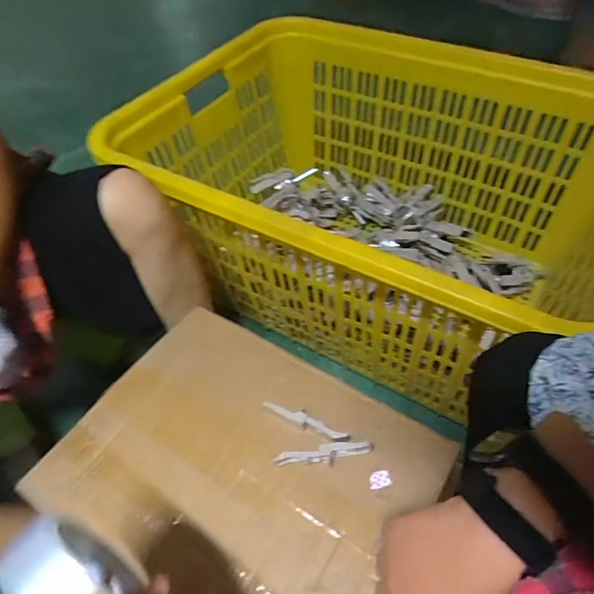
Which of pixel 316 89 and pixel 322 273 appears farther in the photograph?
pixel 316 89

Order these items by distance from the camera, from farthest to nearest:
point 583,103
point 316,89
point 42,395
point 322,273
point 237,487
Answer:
point 316,89
point 42,395
point 583,103
point 322,273
point 237,487

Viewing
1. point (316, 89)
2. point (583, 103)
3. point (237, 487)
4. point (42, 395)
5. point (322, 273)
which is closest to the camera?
point (237, 487)

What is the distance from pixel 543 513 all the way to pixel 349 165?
102.4 centimetres

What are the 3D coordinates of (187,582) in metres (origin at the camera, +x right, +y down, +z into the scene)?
(-0.096, 0.253, 0.373)

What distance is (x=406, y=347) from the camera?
24.85 inches

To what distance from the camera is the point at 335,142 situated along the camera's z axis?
3.606 feet

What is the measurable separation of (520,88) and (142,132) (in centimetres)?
70.5

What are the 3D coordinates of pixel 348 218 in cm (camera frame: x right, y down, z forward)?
(13.6, -20.4, 109.8)

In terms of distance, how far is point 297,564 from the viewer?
374mm

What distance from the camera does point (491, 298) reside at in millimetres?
435

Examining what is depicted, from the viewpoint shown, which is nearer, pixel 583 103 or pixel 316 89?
pixel 583 103

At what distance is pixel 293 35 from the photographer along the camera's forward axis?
969 millimetres

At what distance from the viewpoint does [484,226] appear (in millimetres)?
990

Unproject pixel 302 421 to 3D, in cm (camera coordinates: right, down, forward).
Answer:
(0.7, 13.1, 44.1)

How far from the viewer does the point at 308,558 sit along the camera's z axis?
0.375 meters

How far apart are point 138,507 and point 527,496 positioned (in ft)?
1.161

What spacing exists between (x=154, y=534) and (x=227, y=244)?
43.7 centimetres

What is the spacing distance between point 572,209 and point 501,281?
0.222 meters

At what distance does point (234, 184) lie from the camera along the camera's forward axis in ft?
3.412

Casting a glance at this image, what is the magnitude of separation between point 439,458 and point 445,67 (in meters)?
0.775

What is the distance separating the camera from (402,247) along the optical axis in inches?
37.69
